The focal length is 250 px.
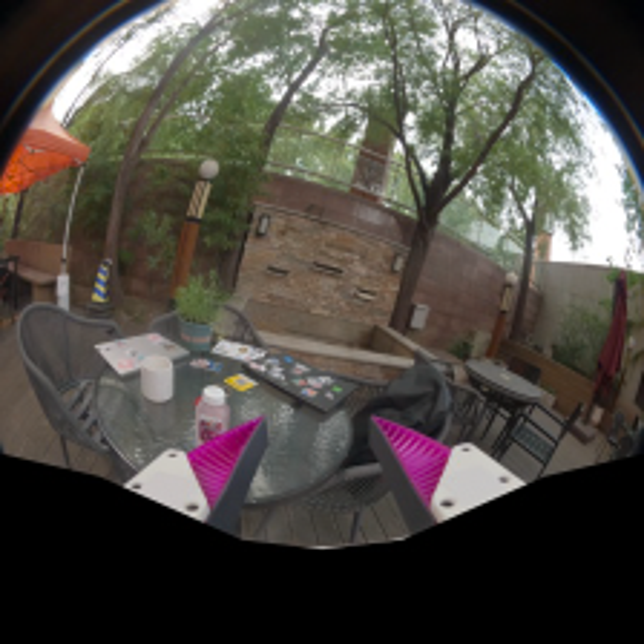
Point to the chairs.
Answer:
(536, 435)

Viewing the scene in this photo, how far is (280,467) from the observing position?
1.511ft

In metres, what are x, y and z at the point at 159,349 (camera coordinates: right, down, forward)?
(-0.590, 0.103, 0.760)

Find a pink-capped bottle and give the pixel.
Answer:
[211,406]

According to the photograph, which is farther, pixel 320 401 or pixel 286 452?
pixel 320 401

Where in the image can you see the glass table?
(179, 409)

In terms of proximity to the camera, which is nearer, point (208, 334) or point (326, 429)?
point (326, 429)

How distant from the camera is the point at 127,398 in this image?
1.532 ft

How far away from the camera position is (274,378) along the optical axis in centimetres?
82.4

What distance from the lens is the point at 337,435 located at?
2.078 ft

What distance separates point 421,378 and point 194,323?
0.852 meters

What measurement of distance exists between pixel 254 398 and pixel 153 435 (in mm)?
344

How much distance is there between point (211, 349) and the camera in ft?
3.110

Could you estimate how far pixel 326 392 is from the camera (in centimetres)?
82.3

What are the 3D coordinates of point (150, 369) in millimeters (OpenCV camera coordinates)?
(-423, 120, 500)

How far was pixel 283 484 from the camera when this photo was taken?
411 millimetres

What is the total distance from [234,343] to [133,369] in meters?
0.534

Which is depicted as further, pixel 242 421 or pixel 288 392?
pixel 288 392

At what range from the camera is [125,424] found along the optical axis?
0.384 m

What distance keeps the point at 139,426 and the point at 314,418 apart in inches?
18.92
